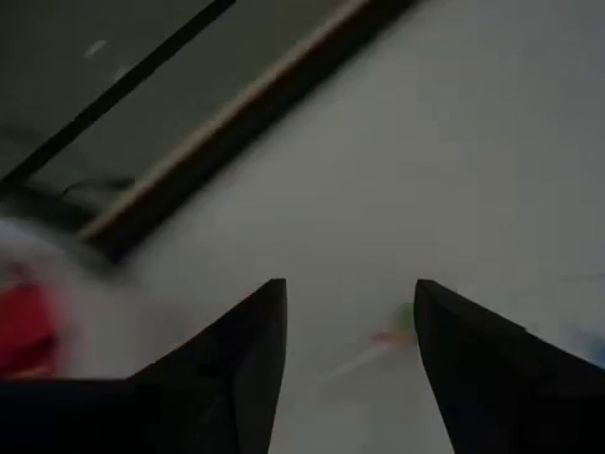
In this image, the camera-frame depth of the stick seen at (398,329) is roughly 9.7 in.
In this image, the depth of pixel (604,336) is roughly 8.7 in.
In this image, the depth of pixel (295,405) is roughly 9.7 in.
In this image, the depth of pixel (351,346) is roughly 9.8 in.
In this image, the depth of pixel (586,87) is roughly 10.3 in.
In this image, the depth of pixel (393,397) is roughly 9.3 in.
